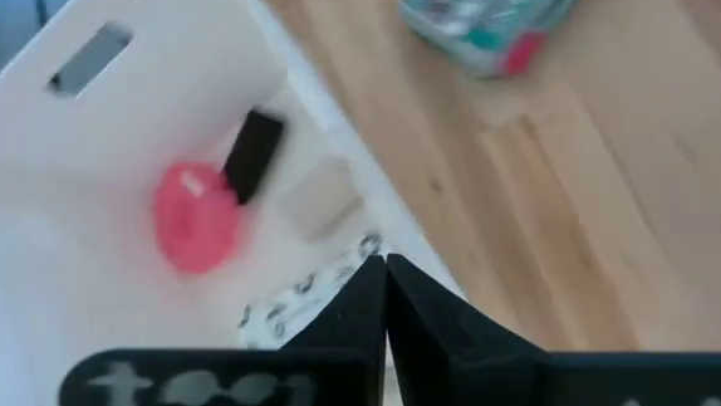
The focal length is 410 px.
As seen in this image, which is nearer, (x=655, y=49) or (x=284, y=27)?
(x=655, y=49)

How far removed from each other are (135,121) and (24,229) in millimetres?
136

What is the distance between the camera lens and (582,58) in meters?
0.357

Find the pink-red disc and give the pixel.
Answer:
[195,215]

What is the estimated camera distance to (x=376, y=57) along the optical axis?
1.419ft

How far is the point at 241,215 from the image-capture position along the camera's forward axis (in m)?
0.460

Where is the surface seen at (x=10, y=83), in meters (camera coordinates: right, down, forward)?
(-0.274, -0.094, 0.309)

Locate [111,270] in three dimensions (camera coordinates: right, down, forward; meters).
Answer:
(-0.241, 0.065, 0.384)

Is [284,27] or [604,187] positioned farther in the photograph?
[284,27]

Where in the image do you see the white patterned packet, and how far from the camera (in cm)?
[304,292], 38.7 cm

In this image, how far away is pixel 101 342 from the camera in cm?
33.6

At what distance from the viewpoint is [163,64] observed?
36.5 centimetres

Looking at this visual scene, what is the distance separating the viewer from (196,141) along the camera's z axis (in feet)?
1.532

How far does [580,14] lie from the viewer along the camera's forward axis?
14.14 inches

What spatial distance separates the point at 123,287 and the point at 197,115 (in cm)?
19.1

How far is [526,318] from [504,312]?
0.019 m

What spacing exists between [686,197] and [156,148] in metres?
0.499

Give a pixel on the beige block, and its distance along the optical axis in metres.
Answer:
[320,201], 0.429 metres

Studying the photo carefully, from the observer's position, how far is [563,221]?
13.84 inches

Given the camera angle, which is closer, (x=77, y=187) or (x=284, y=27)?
(x=77, y=187)
